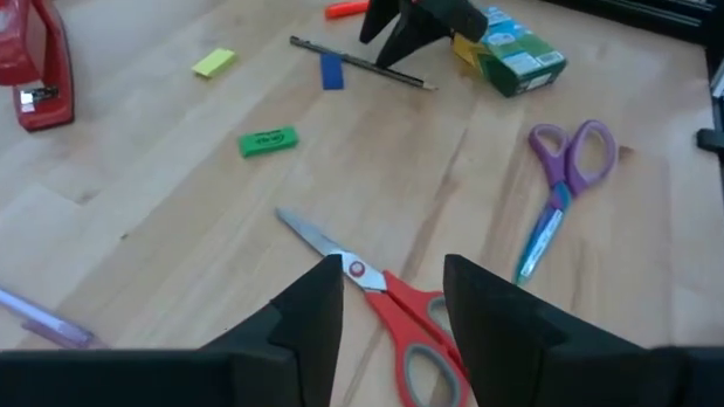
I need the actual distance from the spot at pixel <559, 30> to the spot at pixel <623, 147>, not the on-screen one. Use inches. I get 8.0 inches.
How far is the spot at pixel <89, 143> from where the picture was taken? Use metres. Maybe 0.316 metres.
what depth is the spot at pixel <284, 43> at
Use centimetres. Somewhere near 41.8 centimetres.
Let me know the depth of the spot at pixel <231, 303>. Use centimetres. 24.7 centimetres or so.
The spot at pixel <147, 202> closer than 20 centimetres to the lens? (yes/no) No.
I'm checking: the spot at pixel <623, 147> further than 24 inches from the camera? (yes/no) No.
